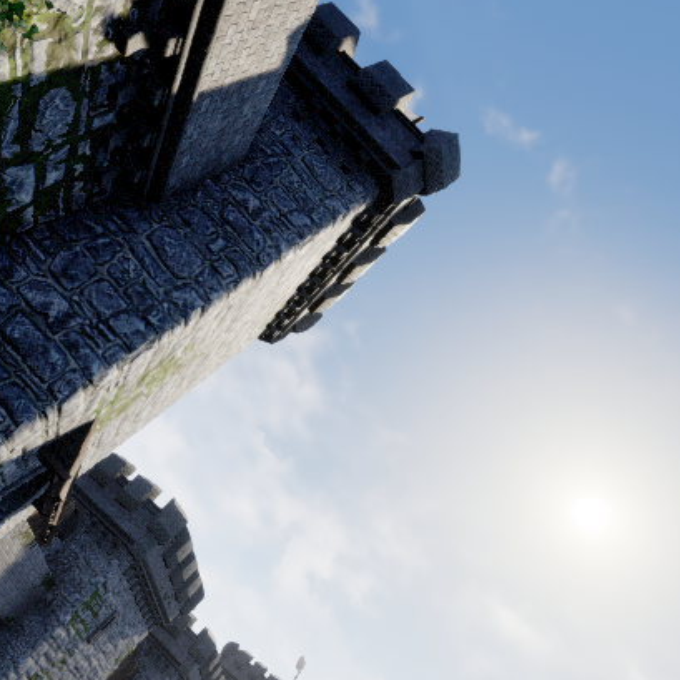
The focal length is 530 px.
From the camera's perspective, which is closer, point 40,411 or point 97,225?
point 40,411

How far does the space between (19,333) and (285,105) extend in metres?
9.15

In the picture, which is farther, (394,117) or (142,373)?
(394,117)

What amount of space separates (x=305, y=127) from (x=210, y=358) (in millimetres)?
7553

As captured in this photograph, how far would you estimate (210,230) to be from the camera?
11390mm

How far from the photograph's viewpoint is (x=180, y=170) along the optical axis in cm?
1061

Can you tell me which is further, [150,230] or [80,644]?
[80,644]

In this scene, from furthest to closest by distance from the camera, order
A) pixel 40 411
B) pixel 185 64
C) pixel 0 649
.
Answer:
1. pixel 0 649
2. pixel 40 411
3. pixel 185 64

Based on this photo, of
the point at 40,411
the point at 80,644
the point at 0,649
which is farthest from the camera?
the point at 80,644

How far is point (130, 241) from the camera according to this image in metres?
10.4

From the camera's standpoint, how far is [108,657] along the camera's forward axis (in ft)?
110

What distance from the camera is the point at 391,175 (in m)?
14.3

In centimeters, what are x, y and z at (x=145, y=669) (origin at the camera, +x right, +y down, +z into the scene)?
(-1551, 2583, 4424)

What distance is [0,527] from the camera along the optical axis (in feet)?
43.3

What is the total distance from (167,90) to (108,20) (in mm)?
1559

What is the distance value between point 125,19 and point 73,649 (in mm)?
33185

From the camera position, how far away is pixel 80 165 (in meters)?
8.94

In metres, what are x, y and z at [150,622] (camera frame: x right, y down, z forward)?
(-12.40, 18.18, 36.07)

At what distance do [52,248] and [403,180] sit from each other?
911 cm

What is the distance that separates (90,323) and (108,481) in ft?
87.3

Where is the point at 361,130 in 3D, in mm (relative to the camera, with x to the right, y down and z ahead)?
(592, -5959, 14558)

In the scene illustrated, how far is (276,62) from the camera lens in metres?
9.79

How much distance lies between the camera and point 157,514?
3160cm
